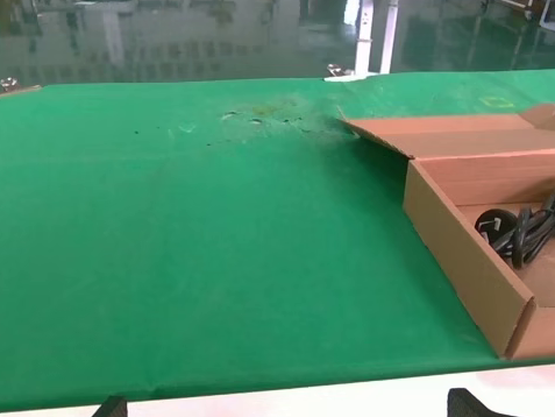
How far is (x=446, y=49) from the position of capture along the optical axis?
3.320m

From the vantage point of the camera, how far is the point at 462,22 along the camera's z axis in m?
4.080

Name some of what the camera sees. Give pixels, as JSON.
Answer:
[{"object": "cord", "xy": [543, 219]}]

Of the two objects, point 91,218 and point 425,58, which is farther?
point 425,58

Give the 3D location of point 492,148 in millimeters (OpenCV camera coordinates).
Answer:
(201, -56, 438)

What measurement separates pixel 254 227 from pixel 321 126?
0.798 feet

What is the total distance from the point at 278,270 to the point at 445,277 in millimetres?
126

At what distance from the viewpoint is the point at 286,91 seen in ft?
2.321

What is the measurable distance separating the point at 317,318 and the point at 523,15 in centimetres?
498.3

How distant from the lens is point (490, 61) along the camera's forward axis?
311.0cm

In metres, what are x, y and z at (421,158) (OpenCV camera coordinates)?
(0.125, -0.043, 0.404)

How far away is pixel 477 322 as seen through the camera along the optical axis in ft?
1.025

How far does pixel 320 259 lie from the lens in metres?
0.366

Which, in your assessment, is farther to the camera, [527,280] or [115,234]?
[115,234]

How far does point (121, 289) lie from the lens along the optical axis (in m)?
0.328

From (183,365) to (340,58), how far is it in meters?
3.030

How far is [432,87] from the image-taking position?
2.416 feet

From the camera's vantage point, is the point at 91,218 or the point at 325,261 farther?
the point at 91,218
